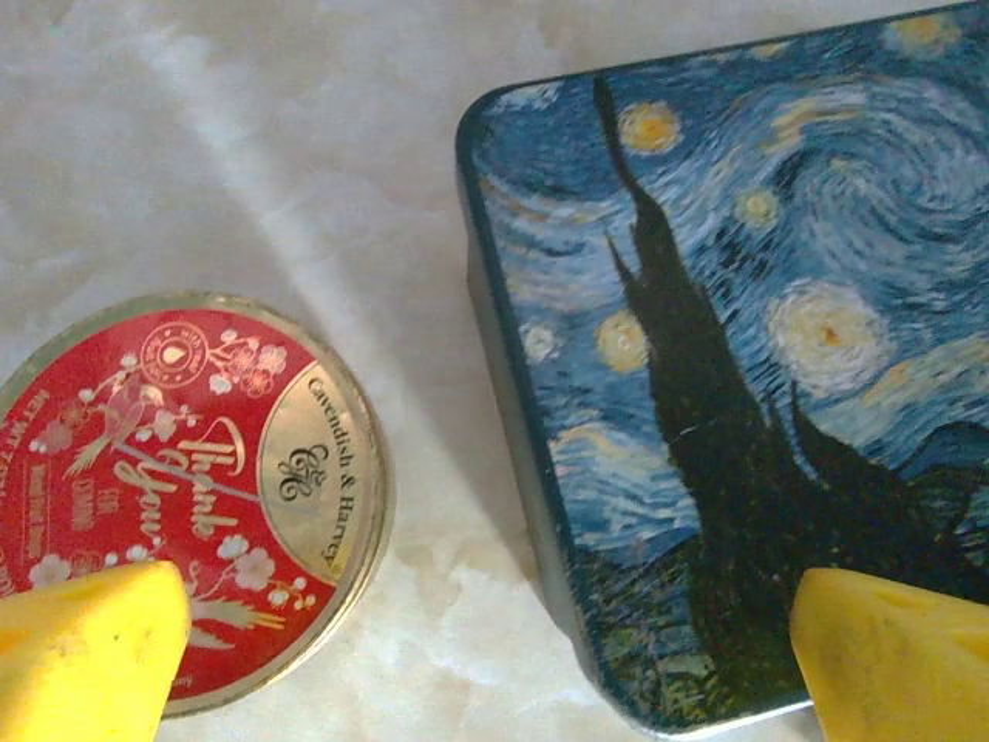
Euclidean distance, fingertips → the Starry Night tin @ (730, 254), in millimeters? ~80 millimeters
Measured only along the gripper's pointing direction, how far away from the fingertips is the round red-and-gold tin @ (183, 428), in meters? ~0.055 meters
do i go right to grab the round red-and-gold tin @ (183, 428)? no
